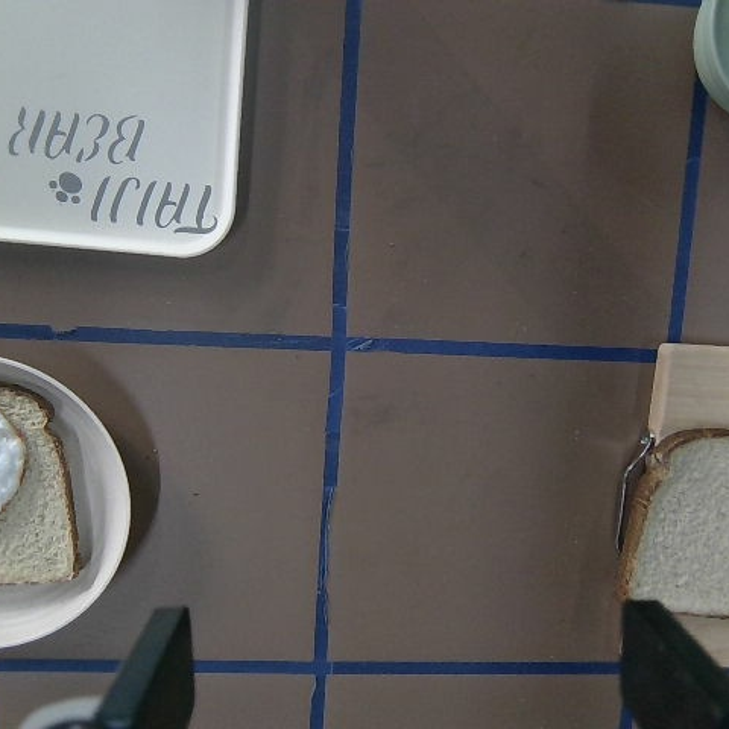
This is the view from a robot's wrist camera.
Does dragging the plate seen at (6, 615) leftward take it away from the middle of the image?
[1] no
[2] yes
2

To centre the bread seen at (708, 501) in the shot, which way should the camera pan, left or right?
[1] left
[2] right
2

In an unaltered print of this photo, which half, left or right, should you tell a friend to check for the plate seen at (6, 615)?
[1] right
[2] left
2

